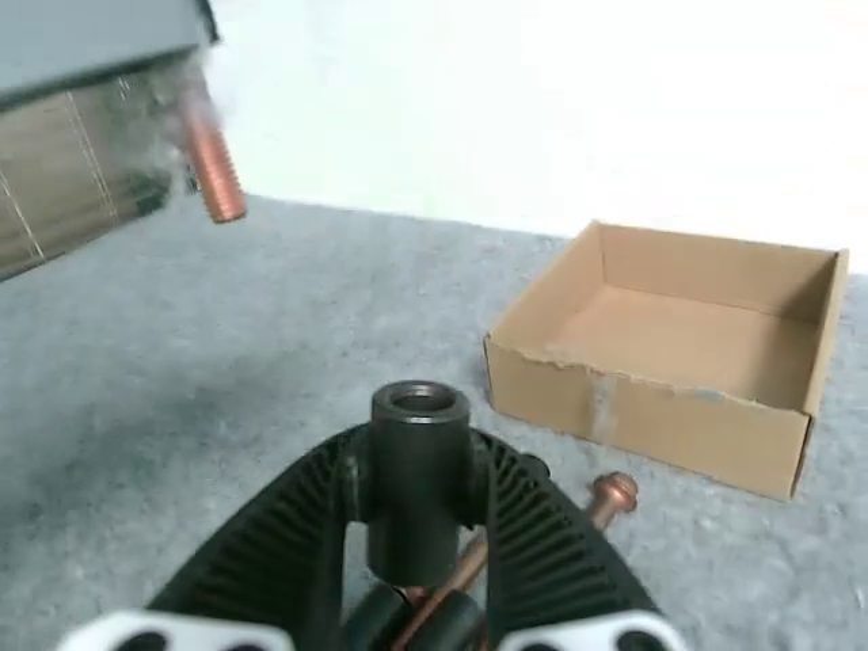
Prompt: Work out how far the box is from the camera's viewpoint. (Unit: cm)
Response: about 27.8 cm

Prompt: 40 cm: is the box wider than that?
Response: nope

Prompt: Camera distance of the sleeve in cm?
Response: about 10.8 cm

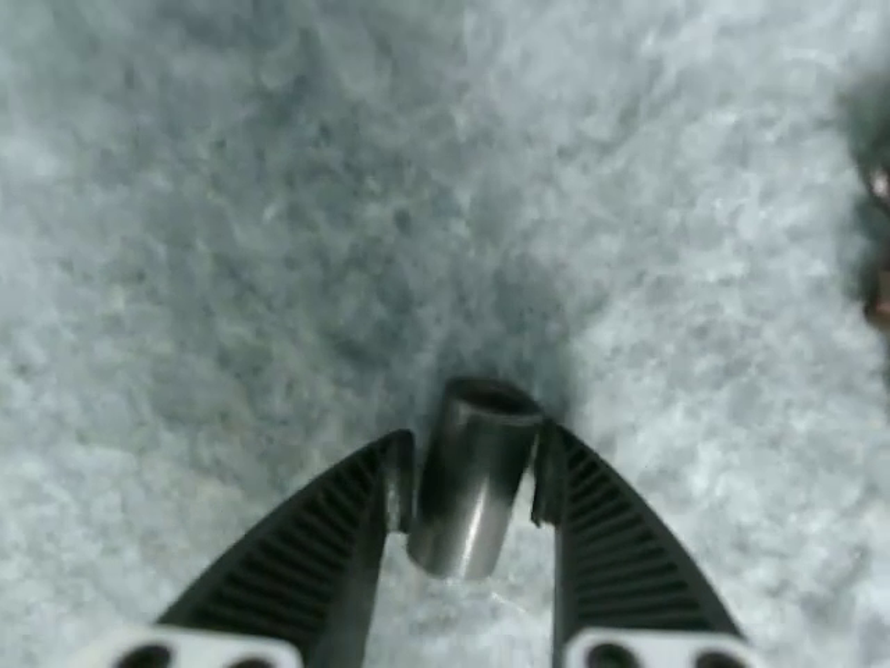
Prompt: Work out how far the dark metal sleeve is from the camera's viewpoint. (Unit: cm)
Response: about 10.9 cm

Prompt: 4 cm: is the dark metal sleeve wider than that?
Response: nope

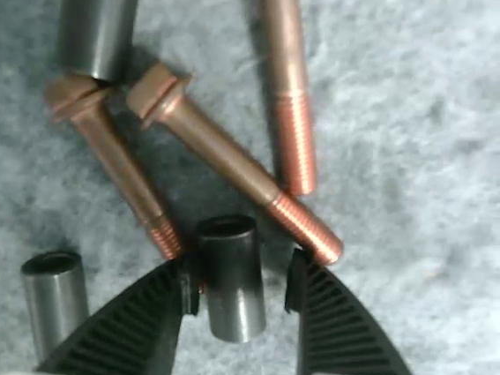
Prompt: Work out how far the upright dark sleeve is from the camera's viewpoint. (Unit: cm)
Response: about 10.9 cm

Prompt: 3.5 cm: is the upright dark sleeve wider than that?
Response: nope

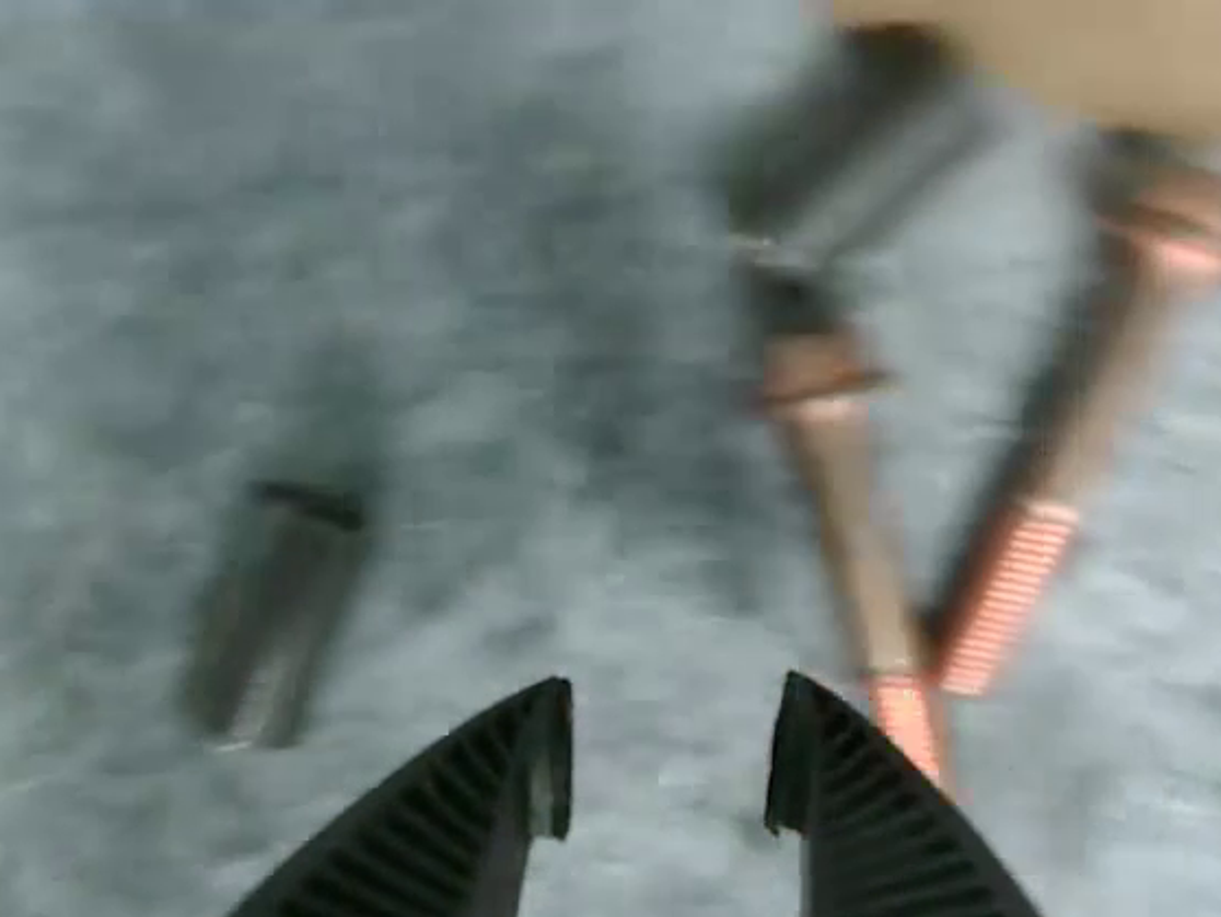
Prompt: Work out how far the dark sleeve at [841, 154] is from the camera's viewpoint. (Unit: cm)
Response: about 12.4 cm

